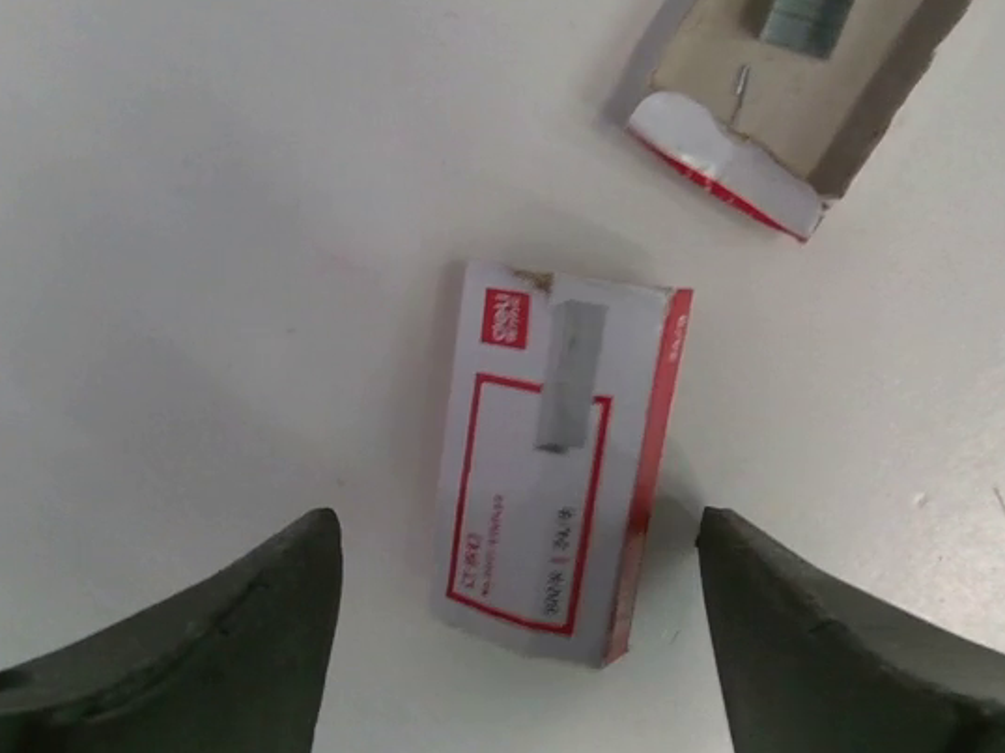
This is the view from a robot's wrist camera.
From this photo, how wide is the box at (572, 342) in centimetres? Leave out the unit.
Answer: 3.9
In this picture, how far from the camera is the box at (572, 342) in centimetres? Leave out the unit.
Answer: 13.5
How long is the box at (572, 342) in centimetres? Leave out the unit.
Answer: 6.5
